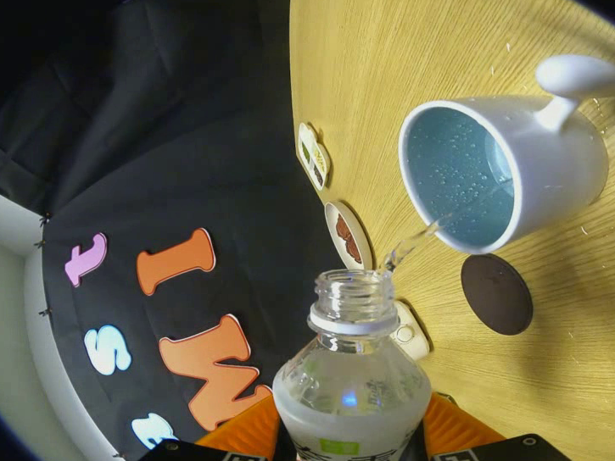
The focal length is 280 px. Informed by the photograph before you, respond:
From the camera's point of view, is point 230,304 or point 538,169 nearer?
point 538,169

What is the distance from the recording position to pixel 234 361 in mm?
662

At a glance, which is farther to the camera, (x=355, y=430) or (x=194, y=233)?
(x=194, y=233)

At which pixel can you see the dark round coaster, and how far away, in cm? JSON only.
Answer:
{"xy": [497, 293], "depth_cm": 20.6}

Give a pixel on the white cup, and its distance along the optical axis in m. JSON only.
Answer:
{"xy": [547, 167], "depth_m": 0.067}

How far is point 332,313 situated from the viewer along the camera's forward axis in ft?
0.293

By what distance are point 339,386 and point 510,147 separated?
4.15 inches

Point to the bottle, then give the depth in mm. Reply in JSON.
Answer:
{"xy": [351, 395], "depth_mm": 76}

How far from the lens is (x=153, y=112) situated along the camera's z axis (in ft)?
2.900

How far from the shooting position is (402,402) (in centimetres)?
7.4

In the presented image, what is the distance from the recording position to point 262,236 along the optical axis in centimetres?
80.4

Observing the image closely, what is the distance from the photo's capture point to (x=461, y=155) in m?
0.126

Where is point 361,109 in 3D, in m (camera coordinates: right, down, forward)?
(0.066, -0.194, 0.346)

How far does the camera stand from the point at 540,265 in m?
0.154

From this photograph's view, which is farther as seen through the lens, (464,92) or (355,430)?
(464,92)

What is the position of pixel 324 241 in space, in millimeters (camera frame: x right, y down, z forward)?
(47, 36, 775)

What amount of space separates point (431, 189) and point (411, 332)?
33.3 centimetres

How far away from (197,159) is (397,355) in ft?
3.459

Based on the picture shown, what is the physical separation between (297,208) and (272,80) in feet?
2.110

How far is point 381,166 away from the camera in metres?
0.366
